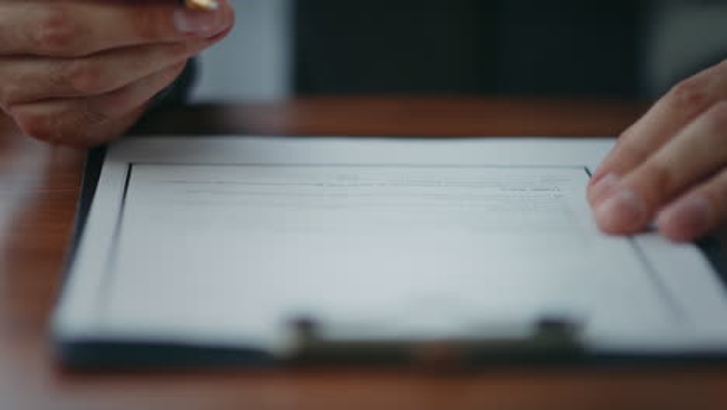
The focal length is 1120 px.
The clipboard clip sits 388 mm from the camera.
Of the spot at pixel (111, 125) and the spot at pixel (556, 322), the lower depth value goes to the spot at pixel (556, 322).
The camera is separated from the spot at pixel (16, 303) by 425 mm.
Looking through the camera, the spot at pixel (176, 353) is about 389 mm away.
